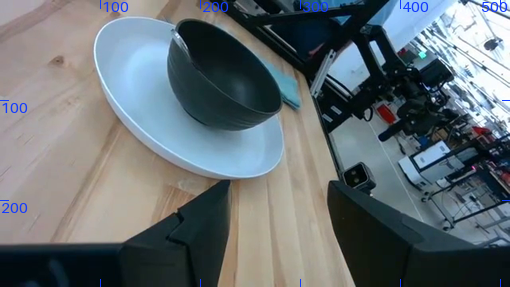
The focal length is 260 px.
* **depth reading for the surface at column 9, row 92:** 172mm
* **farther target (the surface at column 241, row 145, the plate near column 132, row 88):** the surface at column 241, row 145
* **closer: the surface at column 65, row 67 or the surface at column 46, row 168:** the surface at column 46, row 168
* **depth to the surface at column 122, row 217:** 176mm
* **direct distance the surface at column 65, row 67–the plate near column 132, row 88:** 51mm
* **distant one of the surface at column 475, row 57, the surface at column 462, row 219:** the surface at column 475, row 57
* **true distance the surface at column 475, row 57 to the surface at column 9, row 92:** 4748mm
